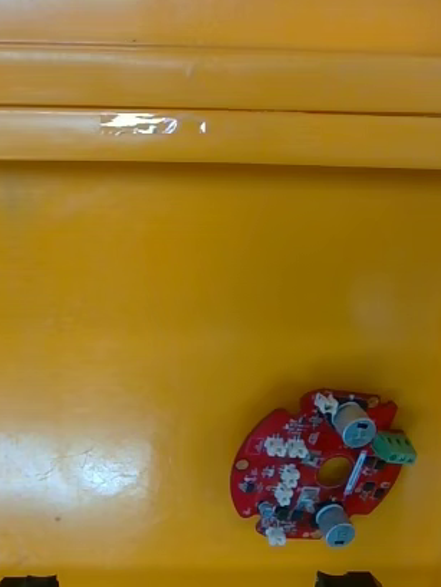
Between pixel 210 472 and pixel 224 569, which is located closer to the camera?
pixel 210 472

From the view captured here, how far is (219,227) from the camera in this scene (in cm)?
24.6

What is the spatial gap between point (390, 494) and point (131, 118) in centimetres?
23.8

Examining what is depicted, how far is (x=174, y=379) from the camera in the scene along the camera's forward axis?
269 mm

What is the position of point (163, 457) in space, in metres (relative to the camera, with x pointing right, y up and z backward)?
(-0.029, -0.084, -0.283)

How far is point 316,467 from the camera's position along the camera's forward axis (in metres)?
0.28

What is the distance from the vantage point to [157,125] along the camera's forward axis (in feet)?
0.56

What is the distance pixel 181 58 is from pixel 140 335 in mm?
131

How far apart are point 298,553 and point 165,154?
0.24 meters

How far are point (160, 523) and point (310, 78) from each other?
0.23 metres

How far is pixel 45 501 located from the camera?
28.8 cm

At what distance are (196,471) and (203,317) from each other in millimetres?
85

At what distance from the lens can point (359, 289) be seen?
0.26 metres

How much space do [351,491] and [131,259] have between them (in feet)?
0.54

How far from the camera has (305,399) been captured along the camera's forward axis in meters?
0.27

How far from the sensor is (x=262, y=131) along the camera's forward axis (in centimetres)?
17.2

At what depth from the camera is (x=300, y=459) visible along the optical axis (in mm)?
272

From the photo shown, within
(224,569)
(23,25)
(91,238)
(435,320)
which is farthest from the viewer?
(224,569)

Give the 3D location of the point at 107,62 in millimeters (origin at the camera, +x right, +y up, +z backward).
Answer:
(-33, 66, -164)

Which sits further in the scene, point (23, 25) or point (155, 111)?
point (23, 25)

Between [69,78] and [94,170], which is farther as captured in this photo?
[94,170]

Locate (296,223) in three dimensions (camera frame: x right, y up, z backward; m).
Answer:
(0.032, 0.030, -0.247)

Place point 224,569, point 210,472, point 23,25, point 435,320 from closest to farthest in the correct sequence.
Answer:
1. point 23,25
2. point 435,320
3. point 210,472
4. point 224,569
